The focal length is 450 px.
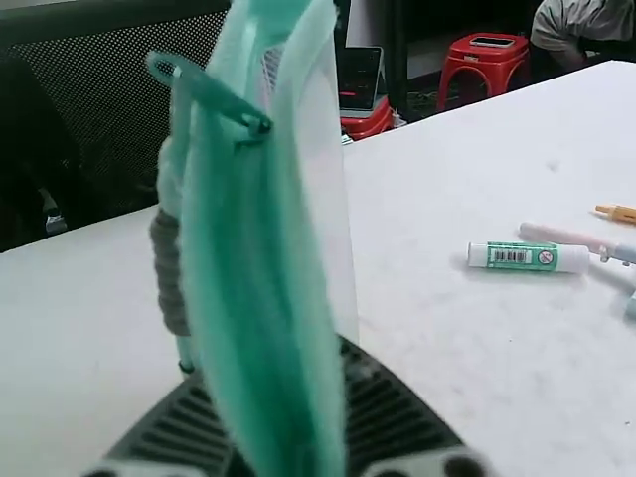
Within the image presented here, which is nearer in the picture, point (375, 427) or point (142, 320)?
point (375, 427)

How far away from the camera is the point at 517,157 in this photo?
17.34 inches

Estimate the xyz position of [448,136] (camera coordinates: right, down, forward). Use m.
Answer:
(0.146, -0.112, 0.498)

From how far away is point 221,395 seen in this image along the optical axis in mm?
116

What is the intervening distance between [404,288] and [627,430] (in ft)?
0.495

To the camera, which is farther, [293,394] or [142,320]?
[142,320]

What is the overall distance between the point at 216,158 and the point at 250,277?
0.108ft

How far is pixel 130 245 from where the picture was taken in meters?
0.424

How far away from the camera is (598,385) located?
0.247 m

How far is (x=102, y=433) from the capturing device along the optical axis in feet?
0.887

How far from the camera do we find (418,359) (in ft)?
0.915

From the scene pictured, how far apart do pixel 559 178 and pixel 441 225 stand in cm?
12.1

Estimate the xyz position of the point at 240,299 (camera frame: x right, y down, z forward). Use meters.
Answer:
(-0.020, 0.017, 0.120)

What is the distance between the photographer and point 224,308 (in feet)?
0.389

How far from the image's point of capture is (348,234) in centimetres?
38.8

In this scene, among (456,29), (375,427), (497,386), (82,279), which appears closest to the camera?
(375,427)

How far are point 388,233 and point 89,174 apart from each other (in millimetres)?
425

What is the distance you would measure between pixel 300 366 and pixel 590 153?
1.371 feet

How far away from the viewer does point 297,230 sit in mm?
123

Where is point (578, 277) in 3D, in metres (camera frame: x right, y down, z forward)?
(0.180, 0.027, 0.310)

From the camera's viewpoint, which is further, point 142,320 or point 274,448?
point 142,320

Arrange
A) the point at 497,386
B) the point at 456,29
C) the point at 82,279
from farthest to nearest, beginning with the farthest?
1. the point at 456,29
2. the point at 82,279
3. the point at 497,386

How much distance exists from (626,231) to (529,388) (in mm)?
168
